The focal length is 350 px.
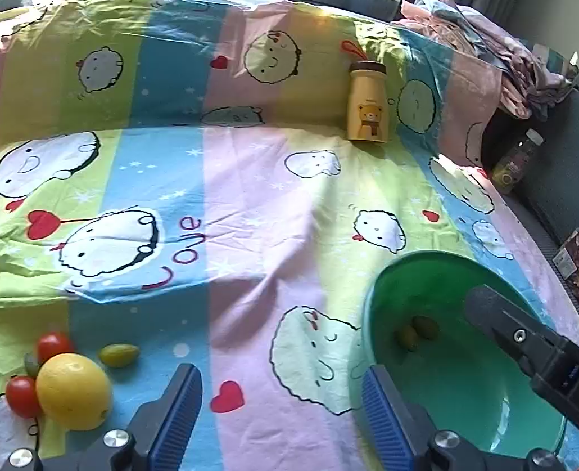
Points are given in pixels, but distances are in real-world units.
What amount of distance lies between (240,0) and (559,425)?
72.8 cm

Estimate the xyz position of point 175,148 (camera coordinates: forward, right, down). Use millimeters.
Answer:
(441, -152, -121)

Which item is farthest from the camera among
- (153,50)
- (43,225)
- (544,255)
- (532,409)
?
(544,255)

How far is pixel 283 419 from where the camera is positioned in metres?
0.213

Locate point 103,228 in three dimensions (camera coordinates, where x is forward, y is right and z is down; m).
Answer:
(0.309, -0.184, -0.012)

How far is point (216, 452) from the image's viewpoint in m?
0.203

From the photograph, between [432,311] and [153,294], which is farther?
[432,311]

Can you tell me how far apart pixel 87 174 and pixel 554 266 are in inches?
31.42

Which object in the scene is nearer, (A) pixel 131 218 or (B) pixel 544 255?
(A) pixel 131 218

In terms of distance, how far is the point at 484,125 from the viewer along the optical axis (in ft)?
2.156

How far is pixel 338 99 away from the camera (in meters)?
0.562

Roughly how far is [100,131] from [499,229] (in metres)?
0.660

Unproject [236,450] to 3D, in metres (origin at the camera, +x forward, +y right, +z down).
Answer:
(0.205, -0.038, 0.149)

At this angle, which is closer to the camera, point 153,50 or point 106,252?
point 106,252

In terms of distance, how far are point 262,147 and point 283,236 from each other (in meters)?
0.179

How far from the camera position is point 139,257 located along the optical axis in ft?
0.954

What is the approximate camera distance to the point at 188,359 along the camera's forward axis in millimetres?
252

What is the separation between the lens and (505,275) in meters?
0.432

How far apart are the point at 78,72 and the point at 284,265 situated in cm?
46.1

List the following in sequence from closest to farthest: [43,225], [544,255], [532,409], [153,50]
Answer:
[532,409] < [43,225] < [153,50] < [544,255]

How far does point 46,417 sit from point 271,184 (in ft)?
1.126

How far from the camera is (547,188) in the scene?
0.600 m

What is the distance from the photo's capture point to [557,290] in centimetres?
46.7
